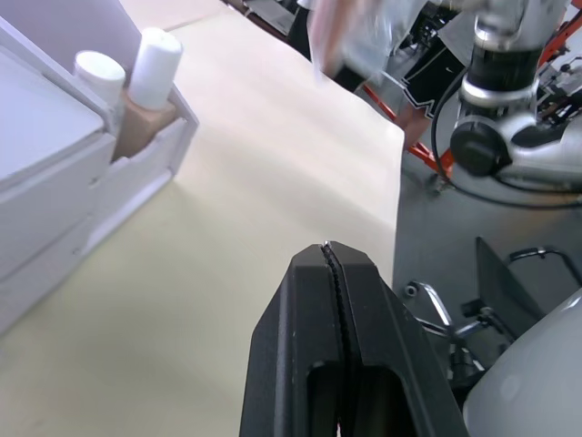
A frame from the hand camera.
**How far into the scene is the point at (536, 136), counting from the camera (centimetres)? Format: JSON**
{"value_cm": 34.4}

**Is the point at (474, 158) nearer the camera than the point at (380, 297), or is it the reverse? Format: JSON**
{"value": "point at (380, 297)"}

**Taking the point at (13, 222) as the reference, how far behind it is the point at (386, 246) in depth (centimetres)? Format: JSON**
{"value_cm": 27.7}

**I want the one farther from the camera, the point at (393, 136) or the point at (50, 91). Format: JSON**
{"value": "point at (393, 136)"}

